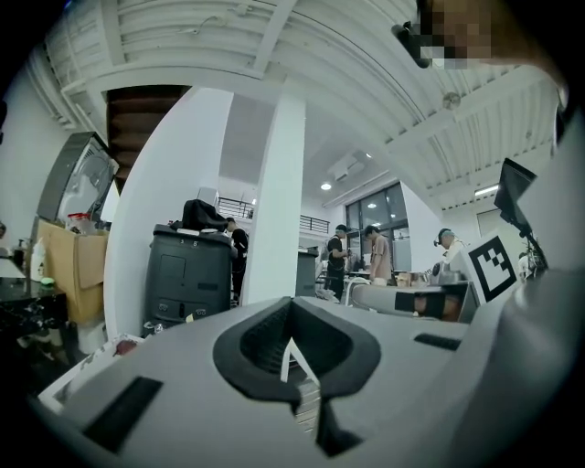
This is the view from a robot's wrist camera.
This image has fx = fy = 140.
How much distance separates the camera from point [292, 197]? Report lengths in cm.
66.6 cm
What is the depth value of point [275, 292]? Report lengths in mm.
551 mm
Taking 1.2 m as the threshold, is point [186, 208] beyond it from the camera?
no
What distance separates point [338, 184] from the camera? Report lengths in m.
5.805 m
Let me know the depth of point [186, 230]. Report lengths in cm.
64.4 cm
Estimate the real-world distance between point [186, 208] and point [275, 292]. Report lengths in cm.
74.2 cm
